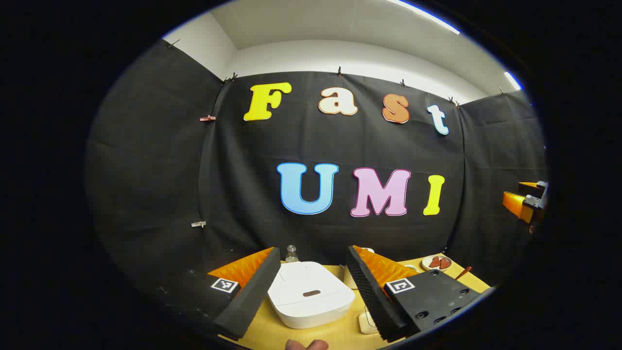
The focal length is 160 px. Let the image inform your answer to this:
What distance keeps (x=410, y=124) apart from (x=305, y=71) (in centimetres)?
81.1

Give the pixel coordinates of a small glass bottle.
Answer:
(291,253)

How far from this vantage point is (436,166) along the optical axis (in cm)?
75.9

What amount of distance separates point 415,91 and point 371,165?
806 millimetres

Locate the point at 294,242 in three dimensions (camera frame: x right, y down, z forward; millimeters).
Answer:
(-108, 401, 813)

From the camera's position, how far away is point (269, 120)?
83.0 centimetres

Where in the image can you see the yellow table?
(340, 335)

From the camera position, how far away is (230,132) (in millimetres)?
830

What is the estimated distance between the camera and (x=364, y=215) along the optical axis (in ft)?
2.560

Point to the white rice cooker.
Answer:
(311,296)

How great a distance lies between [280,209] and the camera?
82.0 cm

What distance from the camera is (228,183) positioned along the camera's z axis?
0.821 meters

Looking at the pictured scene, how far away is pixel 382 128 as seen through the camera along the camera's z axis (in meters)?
0.789

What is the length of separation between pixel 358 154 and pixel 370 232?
0.482 meters

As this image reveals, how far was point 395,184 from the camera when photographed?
769 millimetres

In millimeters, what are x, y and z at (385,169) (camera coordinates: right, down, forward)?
(392, -63, 783)

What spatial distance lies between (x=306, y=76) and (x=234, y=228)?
3.994ft
